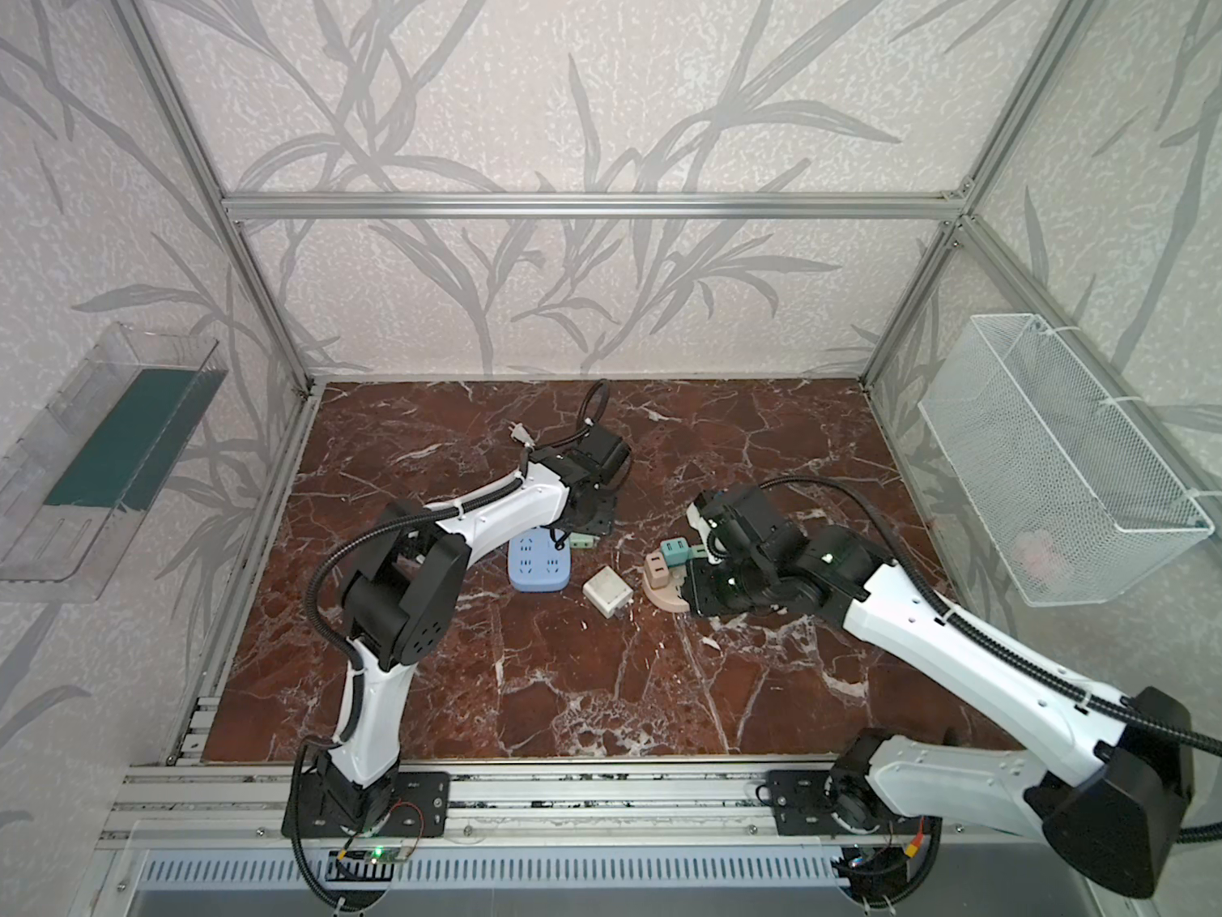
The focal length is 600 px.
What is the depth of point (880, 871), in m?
0.726
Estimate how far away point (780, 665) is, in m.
0.871
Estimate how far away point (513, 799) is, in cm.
76.9
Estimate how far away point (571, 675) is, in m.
0.862
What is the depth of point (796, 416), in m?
1.184
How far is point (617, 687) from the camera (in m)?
0.851
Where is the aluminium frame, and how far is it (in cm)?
(432, 807), 74.5 cm
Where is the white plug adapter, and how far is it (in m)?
(606, 589), 0.915 m
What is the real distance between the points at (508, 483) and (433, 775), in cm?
42.7
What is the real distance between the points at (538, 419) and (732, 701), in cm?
60.6
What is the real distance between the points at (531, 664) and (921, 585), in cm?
54.8
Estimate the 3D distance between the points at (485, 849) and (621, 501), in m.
0.545
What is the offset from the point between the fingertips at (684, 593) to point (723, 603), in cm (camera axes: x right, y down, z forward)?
2.3, -1.7, -10.3
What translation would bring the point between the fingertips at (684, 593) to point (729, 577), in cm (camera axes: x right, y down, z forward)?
2.4, -5.0, -12.3
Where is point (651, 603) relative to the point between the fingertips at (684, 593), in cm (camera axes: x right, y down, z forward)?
-2.2, 5.5, 14.5
